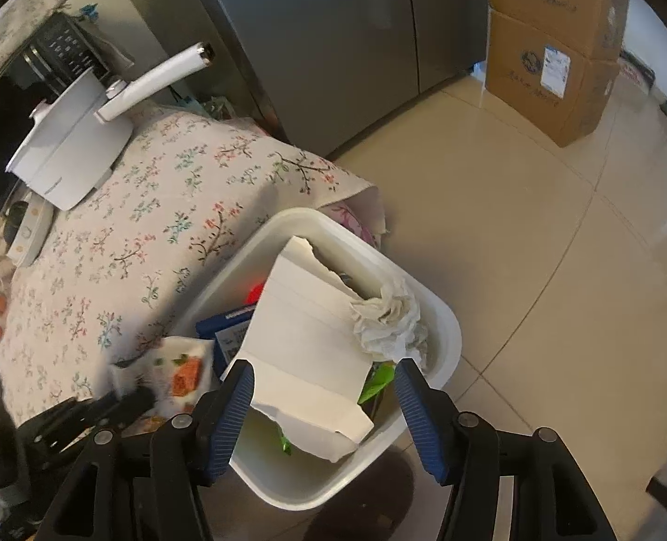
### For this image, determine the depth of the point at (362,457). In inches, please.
7.2in

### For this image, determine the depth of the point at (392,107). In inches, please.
24.5in

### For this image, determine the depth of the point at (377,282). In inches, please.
10.2in

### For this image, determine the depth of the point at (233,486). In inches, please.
15.8in

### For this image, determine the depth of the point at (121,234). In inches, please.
10.7in

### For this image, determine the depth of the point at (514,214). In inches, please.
20.1in

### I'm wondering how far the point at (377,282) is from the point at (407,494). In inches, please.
13.7in

